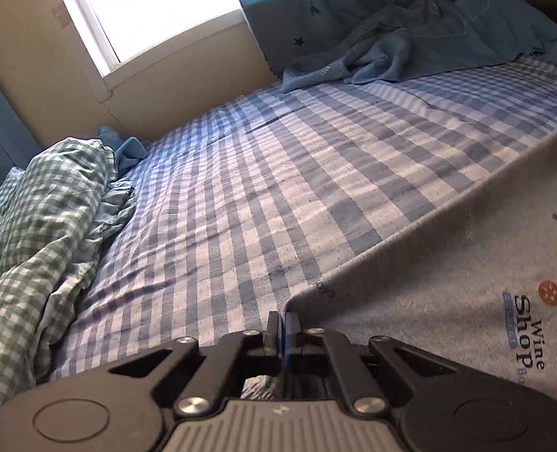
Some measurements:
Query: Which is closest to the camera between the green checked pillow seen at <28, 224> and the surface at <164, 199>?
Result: The green checked pillow seen at <28, 224> is nearer.
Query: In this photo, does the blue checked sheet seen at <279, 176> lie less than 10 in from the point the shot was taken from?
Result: No
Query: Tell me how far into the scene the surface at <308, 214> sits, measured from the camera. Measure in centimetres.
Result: 32.0 cm from the camera.
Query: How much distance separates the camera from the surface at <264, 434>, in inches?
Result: Roughly 2.0 in.
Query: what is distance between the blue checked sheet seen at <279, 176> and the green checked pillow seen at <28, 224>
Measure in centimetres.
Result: It comes to 39.8 cm.
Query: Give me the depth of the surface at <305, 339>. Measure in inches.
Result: It's roughly 4.2 in from the lens.
